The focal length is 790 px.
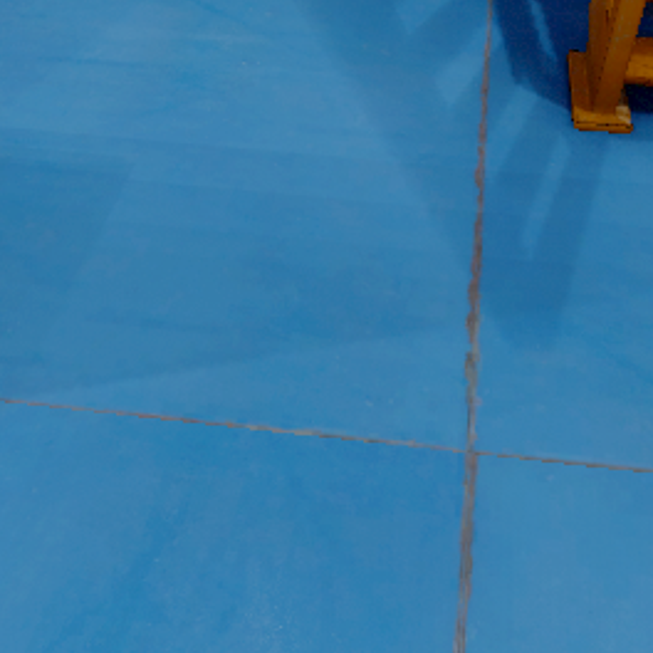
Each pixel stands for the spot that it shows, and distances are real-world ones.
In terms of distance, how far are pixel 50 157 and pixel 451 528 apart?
205cm

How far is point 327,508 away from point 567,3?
284 cm

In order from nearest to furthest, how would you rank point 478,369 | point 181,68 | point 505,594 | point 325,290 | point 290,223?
point 505,594 → point 478,369 → point 325,290 → point 290,223 → point 181,68

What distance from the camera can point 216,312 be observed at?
2.56 meters

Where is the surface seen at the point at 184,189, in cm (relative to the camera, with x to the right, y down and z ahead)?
(-51, -52, 293)

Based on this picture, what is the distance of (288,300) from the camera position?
2.58m

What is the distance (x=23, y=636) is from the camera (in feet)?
6.52

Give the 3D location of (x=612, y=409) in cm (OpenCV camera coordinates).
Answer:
(83, 23, 227)

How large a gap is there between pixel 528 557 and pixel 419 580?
0.28 m

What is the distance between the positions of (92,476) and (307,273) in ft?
2.96

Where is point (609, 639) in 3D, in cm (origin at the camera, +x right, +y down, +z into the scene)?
(67, 72, 190)

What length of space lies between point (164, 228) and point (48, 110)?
0.91m

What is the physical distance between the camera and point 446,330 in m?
2.47

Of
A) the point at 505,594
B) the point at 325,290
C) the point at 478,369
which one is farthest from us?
the point at 325,290

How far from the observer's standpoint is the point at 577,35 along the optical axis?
350cm

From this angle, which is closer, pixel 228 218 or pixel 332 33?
pixel 228 218

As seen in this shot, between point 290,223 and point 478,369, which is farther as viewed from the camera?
point 290,223

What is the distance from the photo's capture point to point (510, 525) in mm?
2075

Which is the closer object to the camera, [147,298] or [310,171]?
[147,298]

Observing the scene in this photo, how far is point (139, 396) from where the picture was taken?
2377 millimetres

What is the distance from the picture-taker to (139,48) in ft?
11.6

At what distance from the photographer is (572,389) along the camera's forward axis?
2316mm

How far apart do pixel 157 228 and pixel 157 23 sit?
139cm
